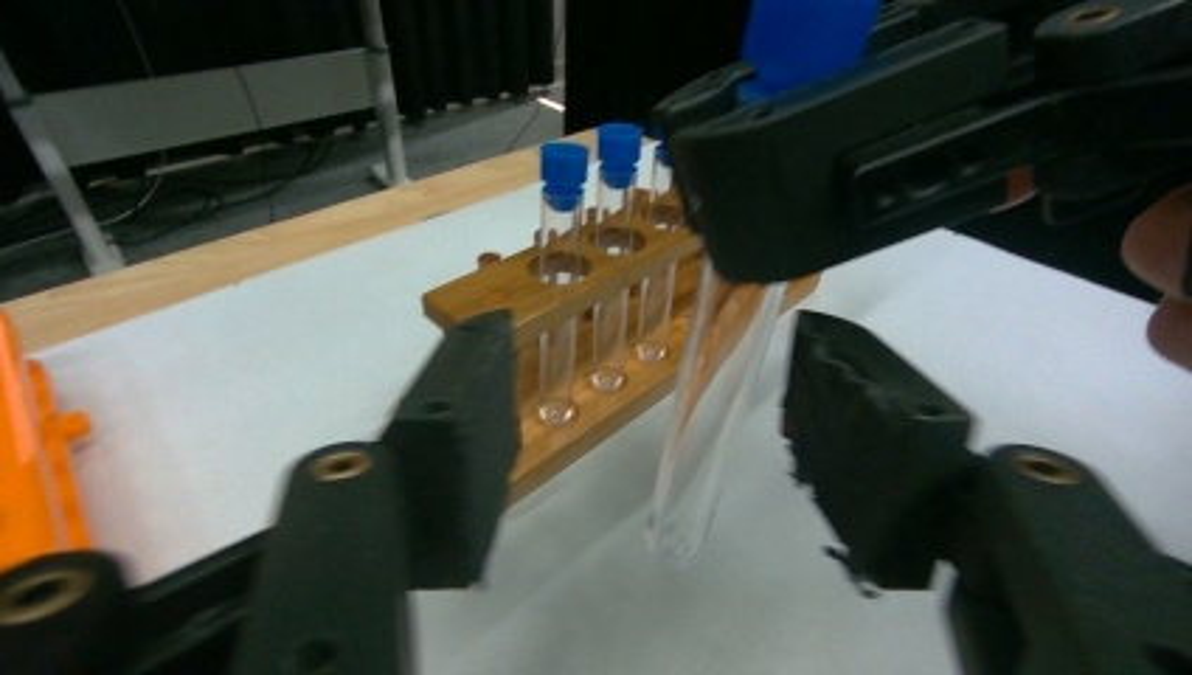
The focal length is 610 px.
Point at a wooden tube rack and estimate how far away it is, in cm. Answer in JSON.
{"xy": [501, 288], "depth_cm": 20.4}
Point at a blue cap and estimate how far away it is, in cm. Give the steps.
Position in the image: (805, 35)
Edge pixels: (743, 50), (864, 50)
Size in the image = 864 − 743 = 121 px
Actual size ≈ 1.5 cm
Depth = focal length × actual size ÷ size in the image = 610 × 1.5 ÷ 121 = 7.6 cm
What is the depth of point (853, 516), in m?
0.079
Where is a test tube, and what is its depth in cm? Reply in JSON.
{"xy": [563, 156], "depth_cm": 19.6}
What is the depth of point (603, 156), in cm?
21.2
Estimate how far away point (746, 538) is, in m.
0.232
